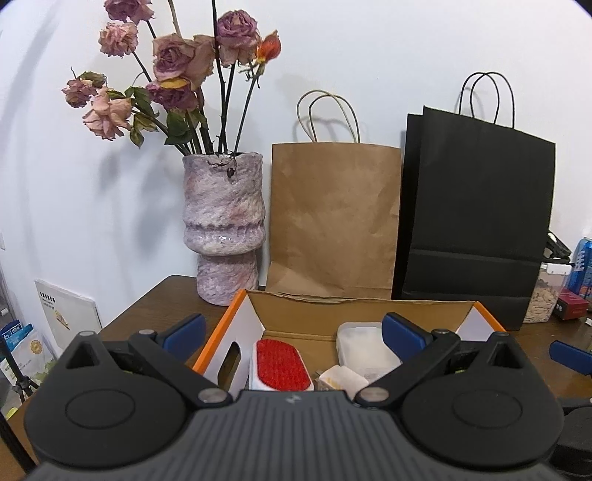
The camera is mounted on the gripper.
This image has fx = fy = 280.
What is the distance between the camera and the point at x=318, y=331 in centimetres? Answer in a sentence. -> From the lens, the point at x=318, y=331 is about 36.9 cm away.
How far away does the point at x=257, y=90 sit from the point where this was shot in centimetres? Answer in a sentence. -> From the lens, the point at x=257, y=90 is about 43.8 cm away.
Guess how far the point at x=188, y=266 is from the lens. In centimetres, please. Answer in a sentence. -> The point at x=188, y=266 appears at a camera distance of 57.0 cm.
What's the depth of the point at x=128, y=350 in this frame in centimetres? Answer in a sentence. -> The camera is separated from the point at x=128, y=350 by 8.0 cm.
